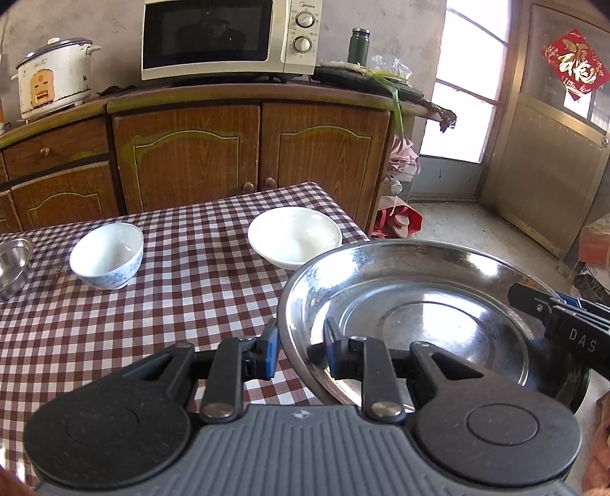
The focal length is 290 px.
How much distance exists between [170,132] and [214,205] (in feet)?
0.720

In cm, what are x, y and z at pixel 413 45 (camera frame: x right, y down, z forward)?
(52.9, -103.4, 100.6)

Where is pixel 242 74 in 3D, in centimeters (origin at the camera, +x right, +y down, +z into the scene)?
(-16.2, -49.3, 62.6)

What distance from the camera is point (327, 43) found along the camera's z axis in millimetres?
931

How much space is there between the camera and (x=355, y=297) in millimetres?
196

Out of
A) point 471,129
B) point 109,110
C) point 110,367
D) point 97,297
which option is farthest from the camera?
point 471,129

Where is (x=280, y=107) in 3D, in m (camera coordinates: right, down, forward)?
(-0.057, -0.378, 0.630)

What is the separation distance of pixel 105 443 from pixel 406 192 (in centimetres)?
170.4

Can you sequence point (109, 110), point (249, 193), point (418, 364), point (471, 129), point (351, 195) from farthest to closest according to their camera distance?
point (471, 129) → point (351, 195) → point (249, 193) → point (109, 110) → point (418, 364)

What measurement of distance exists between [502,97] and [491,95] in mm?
100

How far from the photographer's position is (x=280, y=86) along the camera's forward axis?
59.5cm

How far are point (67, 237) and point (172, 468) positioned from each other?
0.658 m

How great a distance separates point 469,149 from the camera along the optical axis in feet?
5.763

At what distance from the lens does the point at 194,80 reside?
0.612 metres

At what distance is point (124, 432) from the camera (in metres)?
0.045

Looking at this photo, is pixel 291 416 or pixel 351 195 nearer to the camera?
pixel 291 416

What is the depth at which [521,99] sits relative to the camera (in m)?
1.329

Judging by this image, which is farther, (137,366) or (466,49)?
(466,49)

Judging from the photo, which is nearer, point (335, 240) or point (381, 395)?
point (381, 395)

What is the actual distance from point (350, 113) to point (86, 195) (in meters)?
0.760

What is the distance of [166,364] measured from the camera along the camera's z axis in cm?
8.2

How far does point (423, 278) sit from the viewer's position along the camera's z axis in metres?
0.209

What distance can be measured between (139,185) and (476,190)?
7.512 feet
